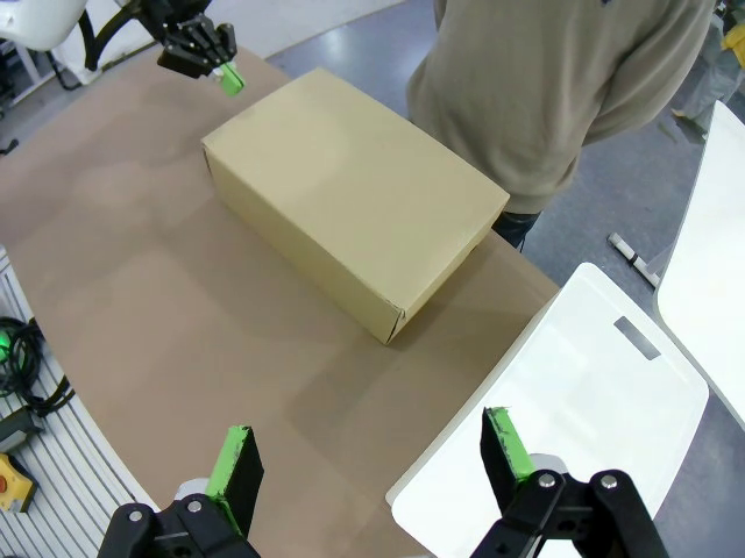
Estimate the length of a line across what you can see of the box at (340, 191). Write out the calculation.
Actual span ≈ 23.6 cm
Edges: (284, 255), (405, 119)
Apparent span = √((405 − 284)² + (255 − 119)²) = 182 px
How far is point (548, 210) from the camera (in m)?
1.795
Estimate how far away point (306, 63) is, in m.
2.057
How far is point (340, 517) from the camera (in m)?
0.437
